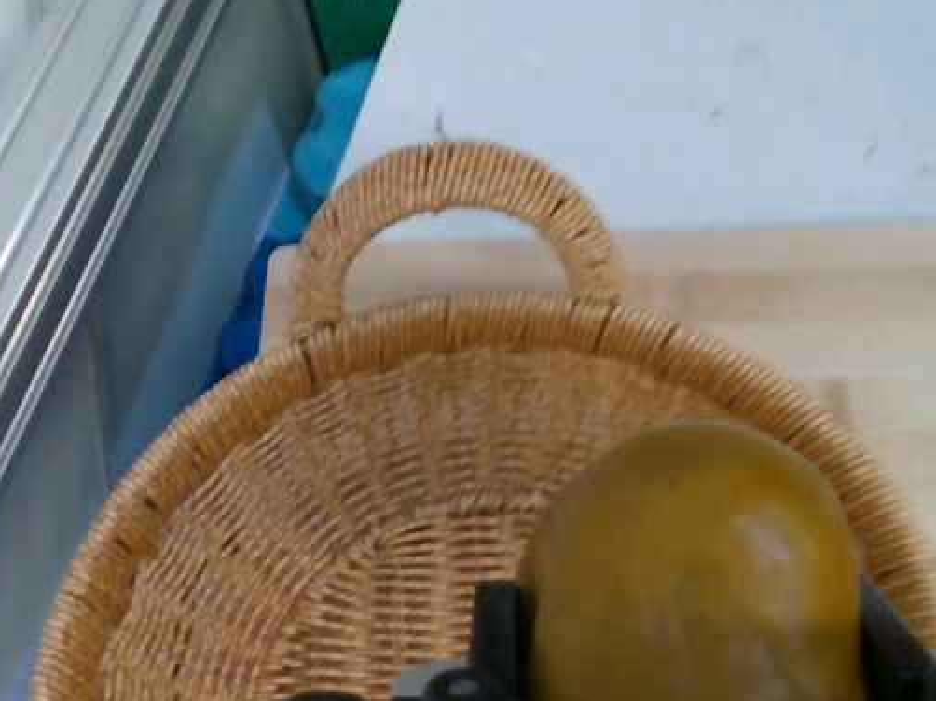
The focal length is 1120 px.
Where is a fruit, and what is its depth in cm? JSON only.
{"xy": [703, 608], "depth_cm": 15.3}
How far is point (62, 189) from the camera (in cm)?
54.7
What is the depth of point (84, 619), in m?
0.338
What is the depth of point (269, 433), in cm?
38.0
